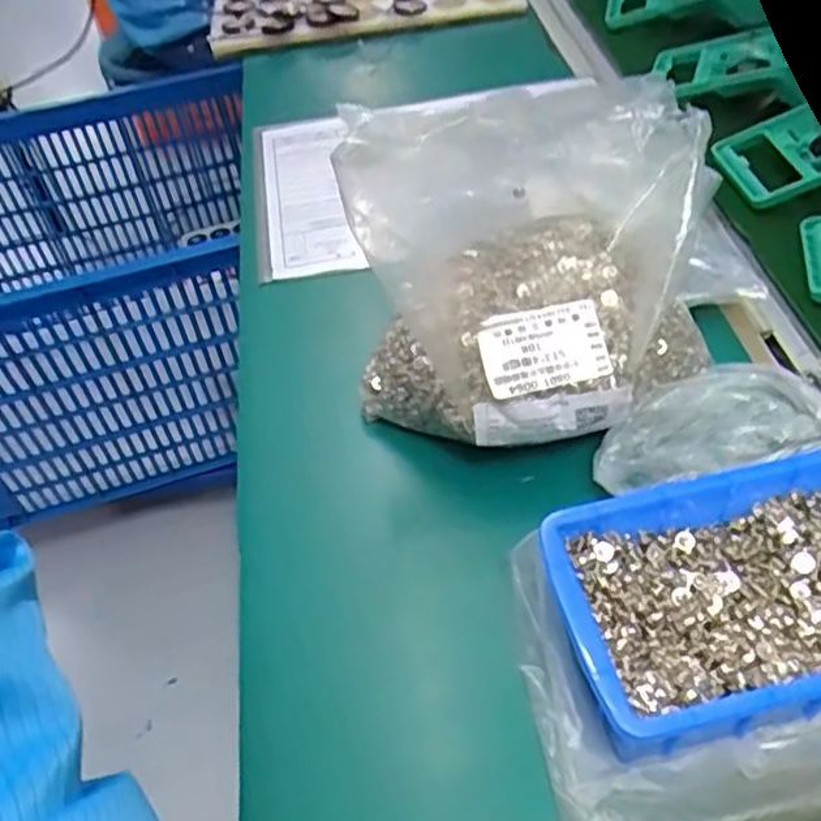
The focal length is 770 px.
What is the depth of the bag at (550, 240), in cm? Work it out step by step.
Endpoints: (337, 183), (719, 183)
Physical span ~ 20.1 cm
Apparent span = 719 - 337 = 382 px
Distance from the camera = focal length * physical span / apparent span = 770 * 20.1 / 382 = 40.5 cm
